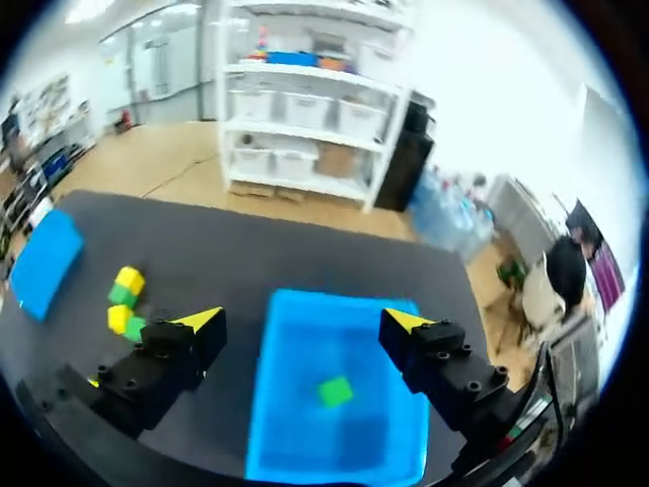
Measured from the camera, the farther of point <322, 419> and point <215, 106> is point <215, 106>.
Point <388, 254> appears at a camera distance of 0.38 m.
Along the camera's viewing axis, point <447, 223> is 1.24 m out.
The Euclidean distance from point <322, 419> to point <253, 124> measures 1.44 m.
